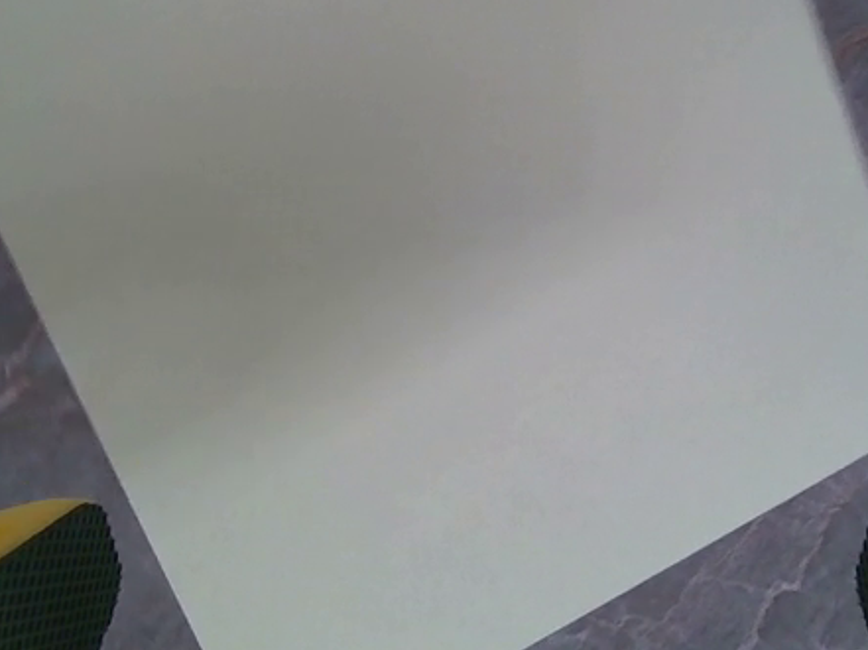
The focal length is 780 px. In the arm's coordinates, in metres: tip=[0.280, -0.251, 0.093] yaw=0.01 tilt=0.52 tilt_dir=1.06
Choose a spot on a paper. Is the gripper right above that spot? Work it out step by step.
Paper: at (400, 129)
Going straight down, the gripper lands at: (392, 408)
Error right in the image ≈ 0.003 m
Error up in the image ≈ 0.061 m
Image right, in the arm's axes = (cos(yaw), sin(yaw)) = (cos(0.01), sin(0.01)) = (1.000, 0.010)
Image up, in the arm's axes = (-sin(yaw), cos(yaw)) = (-0.010, 1.000)
Move = error right × image right + error up × image up = 0.003 × (1.000, 0.010) + 0.061 × (-0.010, 1.000) = (0.002, 0.061) m
New position = tip + move = (0.280, -0.251) + (0.002, 0.061) = (0.282, -0.190) m
Length of the move = √(0.002² + 0.061²) = 0.061 m
Lined up (within 0.02 m)? 0.061 ≥ 0.02, so no
